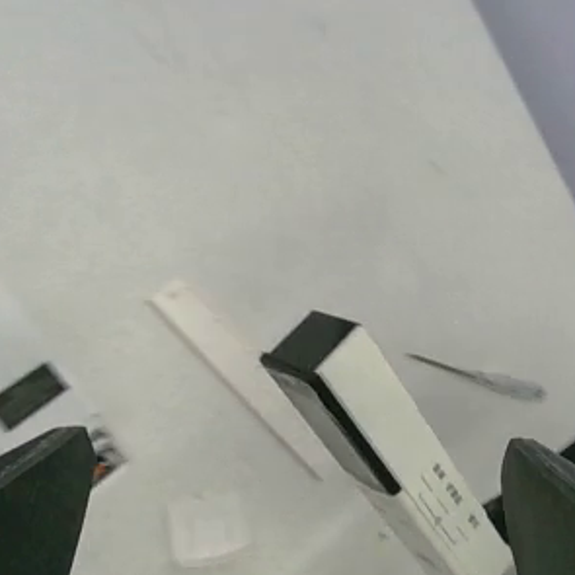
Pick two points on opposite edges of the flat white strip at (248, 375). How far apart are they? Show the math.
Physical size ≈ 15.2 cm
Edges: (163, 286), (336, 466)
Size in pixels = √((336 − 163)² + (466 − 286)²) = 250 px
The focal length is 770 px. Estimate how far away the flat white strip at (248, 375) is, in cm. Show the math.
Distance = focal length × physical size ÷ size in pixels = 770 × 15.2 ÷ 250 = 46.8 cm
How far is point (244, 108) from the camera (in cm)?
51.8
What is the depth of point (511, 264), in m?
0.658
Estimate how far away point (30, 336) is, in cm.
36.6
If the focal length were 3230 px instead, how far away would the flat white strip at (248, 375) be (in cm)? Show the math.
Distance = focal length × physical size ÷ size in pixels = 3230 × 15.2 ÷ 250 = 196.4 cm
